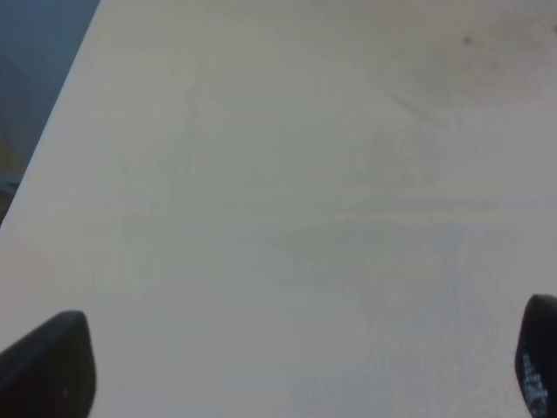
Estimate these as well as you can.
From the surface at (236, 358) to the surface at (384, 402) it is 3.8 inches.
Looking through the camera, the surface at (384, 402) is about 12.9 inches away.
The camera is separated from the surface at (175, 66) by 19.2 inches.
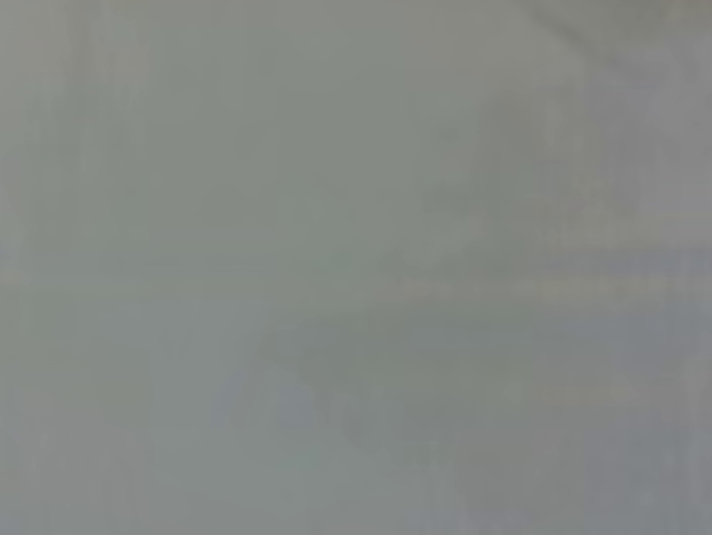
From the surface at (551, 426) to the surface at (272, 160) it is 5.3 inches.
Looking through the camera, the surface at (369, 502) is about 14.2 inches away.
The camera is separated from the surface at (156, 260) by 15.9 inches.
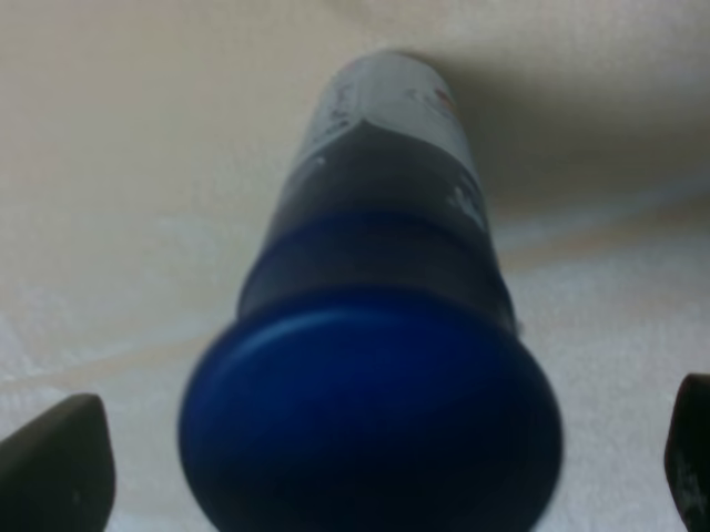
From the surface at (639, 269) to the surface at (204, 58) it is 7.2 inches.
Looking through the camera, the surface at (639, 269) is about 10.5 inches away.
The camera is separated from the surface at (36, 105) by 9.9 inches.
